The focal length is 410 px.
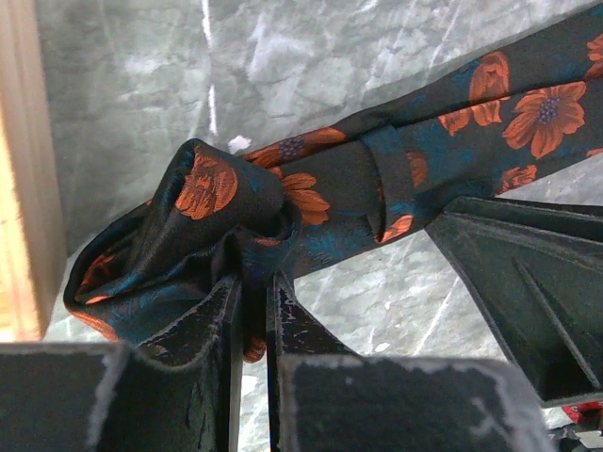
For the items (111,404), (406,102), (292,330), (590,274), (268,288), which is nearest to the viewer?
(111,404)

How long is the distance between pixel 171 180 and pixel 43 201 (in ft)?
0.132

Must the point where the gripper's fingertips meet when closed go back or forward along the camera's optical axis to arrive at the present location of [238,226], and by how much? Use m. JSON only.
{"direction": "back", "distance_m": 0.021}

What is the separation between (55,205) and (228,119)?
0.219ft

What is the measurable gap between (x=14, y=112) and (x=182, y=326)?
65mm

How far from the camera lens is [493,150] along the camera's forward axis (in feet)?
0.589

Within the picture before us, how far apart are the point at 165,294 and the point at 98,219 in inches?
1.98

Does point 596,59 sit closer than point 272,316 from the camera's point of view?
No

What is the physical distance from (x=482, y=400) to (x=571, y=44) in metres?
0.200

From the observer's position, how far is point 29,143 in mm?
104

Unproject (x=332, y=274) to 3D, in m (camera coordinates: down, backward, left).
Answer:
(0.023, -0.196, -0.014)

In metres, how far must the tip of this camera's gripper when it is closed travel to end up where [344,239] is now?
0.046

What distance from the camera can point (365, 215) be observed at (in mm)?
172

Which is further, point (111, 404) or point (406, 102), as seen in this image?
point (406, 102)

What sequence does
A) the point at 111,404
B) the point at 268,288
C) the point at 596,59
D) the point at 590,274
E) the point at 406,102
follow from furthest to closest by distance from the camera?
the point at 596,59 → the point at 406,102 → the point at 590,274 → the point at 268,288 → the point at 111,404

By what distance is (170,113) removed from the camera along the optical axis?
5.55 inches

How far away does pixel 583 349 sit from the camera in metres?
0.145

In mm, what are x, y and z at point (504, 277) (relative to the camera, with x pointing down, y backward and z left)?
(20, -160, -78)

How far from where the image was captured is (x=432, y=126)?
164 millimetres

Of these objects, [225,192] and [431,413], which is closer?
[431,413]

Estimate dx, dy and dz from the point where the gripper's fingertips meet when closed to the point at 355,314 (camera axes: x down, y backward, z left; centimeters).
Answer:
(2.8, -6.4, -4.4)

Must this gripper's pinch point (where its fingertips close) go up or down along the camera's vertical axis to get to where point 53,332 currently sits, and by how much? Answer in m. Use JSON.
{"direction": "down", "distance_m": 0.026}

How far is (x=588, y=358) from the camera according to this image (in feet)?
0.471

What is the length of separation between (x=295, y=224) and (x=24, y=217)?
0.265 ft

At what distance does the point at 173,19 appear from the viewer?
0.425ft

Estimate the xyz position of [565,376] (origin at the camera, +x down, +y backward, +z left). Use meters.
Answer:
(0.055, -0.154, -0.097)

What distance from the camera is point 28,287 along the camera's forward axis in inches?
3.96
